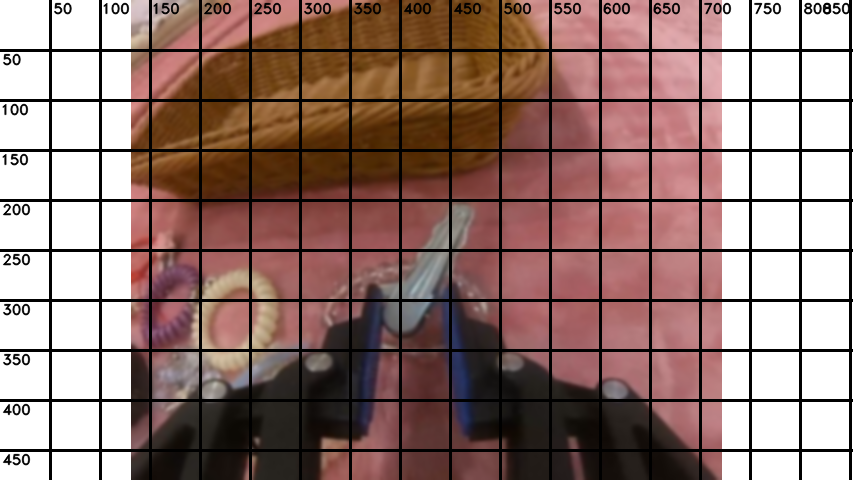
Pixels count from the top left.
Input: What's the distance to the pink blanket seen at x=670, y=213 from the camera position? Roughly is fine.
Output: about 14 centimeters
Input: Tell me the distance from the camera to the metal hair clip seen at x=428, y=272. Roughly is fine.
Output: about 13 centimeters
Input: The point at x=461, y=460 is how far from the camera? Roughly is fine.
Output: about 10 centimeters
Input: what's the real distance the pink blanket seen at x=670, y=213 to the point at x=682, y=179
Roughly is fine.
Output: about 3 centimeters
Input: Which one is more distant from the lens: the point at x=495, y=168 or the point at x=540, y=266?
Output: the point at x=495, y=168
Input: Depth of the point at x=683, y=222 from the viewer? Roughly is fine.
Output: about 13 centimeters
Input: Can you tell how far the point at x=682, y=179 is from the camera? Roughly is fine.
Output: about 15 centimeters
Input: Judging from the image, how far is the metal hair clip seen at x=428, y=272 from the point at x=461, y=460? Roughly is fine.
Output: about 7 centimeters
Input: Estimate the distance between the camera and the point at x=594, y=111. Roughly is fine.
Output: about 19 centimeters
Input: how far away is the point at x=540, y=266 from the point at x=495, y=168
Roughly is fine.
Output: about 6 centimeters
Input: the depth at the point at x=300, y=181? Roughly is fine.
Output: about 19 centimeters
